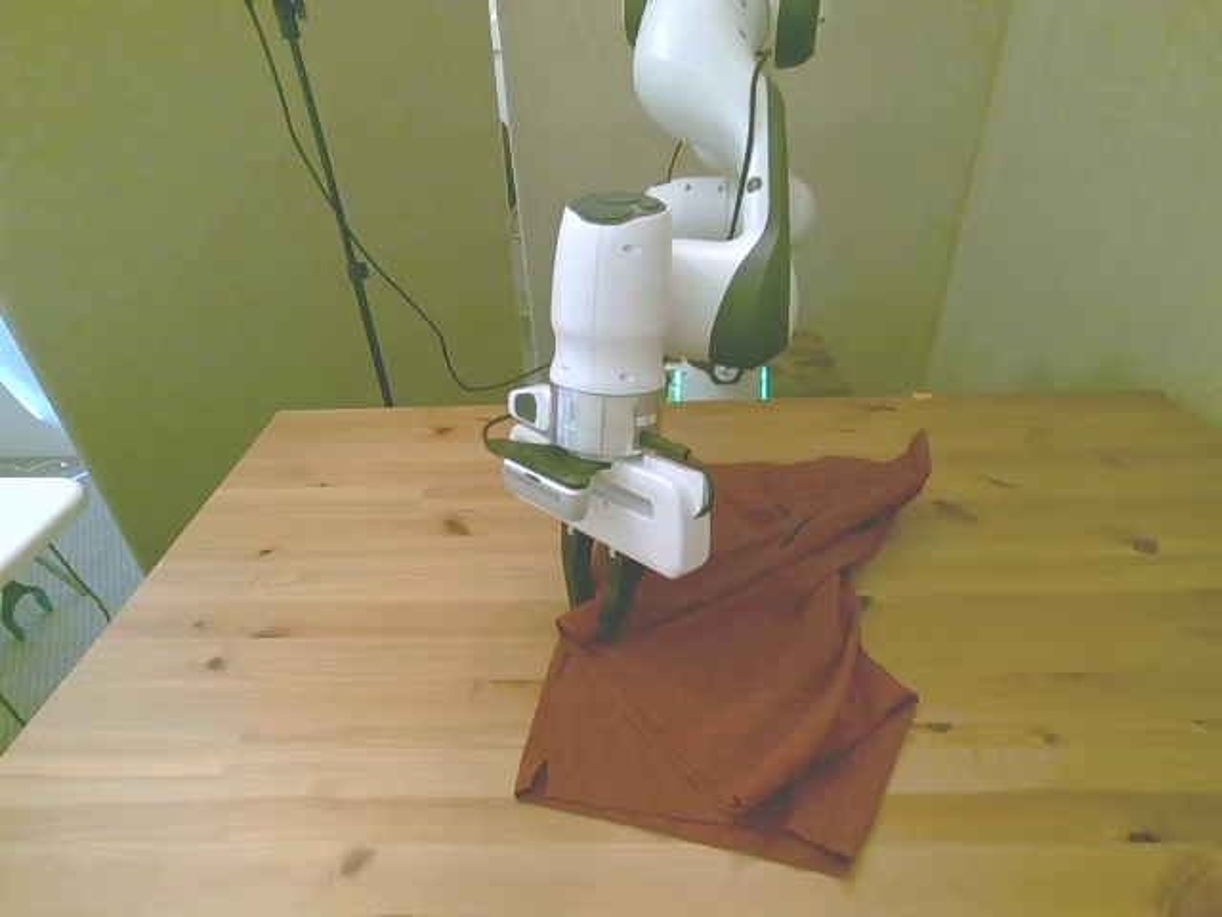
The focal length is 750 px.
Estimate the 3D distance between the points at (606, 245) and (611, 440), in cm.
13.5
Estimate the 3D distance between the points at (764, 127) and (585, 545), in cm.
37.3
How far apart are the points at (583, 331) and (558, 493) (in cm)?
15.5
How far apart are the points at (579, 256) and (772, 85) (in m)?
0.265
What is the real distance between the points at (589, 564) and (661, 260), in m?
0.269
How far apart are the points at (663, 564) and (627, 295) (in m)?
0.190
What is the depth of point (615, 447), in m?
0.543
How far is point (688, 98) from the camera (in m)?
0.635
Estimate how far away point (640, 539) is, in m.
0.552
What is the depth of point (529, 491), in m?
0.643
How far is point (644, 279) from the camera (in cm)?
50.3
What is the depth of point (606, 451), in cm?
54.3
